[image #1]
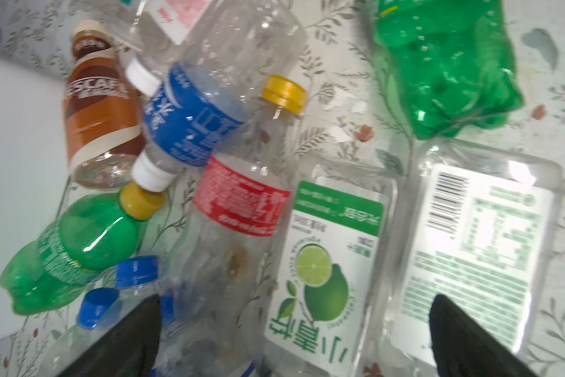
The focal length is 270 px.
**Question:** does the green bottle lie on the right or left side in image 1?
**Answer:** left

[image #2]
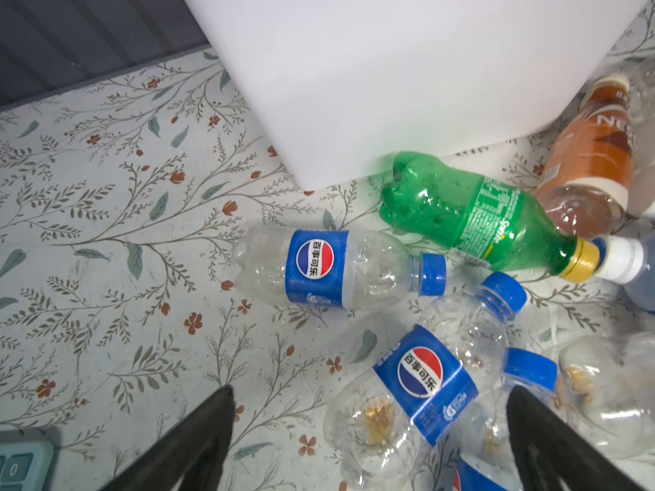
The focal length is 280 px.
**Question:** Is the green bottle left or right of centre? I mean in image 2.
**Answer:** right

